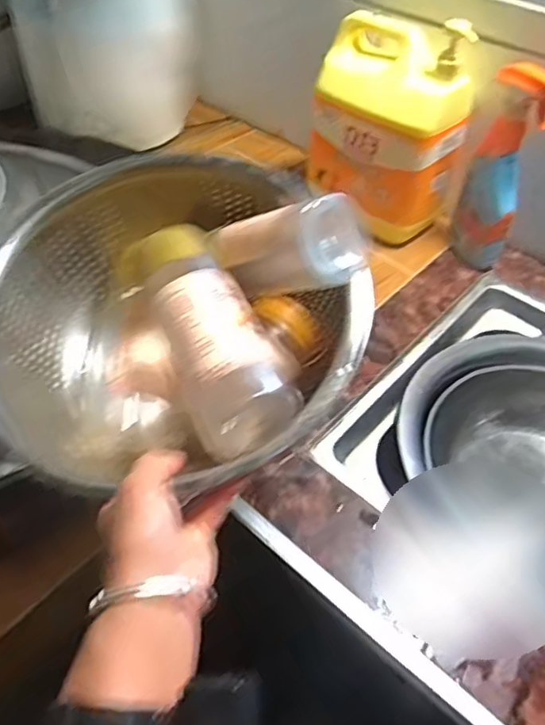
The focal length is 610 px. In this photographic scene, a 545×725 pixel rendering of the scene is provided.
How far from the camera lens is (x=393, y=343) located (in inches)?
28.91

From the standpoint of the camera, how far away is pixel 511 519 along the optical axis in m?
0.726

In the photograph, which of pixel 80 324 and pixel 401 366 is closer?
pixel 80 324

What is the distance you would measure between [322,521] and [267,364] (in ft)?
0.784

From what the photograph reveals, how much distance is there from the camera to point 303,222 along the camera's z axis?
40.4cm

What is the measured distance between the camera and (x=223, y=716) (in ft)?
0.931

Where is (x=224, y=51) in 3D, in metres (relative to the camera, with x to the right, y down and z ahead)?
(-0.083, -0.534, 1.012)

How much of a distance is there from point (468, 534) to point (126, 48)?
82.5 centimetres

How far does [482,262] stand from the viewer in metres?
0.842

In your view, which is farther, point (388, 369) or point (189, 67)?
point (189, 67)

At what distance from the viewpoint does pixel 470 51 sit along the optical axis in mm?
740

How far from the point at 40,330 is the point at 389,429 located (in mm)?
371

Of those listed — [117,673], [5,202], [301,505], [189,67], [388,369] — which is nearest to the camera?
[117,673]

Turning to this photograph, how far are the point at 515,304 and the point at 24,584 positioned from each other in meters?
0.651

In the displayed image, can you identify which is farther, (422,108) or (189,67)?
(189,67)

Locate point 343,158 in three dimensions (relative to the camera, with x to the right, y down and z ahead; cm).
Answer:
(9.8, -28.0, 81.6)

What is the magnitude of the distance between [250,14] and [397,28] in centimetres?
33.5

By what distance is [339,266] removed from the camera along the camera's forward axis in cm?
41.3

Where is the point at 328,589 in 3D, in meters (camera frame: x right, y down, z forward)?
(0.048, 0.192, 0.536)

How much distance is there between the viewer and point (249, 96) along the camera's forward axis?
1.050m

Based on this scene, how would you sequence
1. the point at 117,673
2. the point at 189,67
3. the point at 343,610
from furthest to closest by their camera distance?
the point at 189,67 > the point at 343,610 > the point at 117,673

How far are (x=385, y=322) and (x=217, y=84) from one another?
23.35 inches

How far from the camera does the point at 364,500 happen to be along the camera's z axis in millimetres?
593
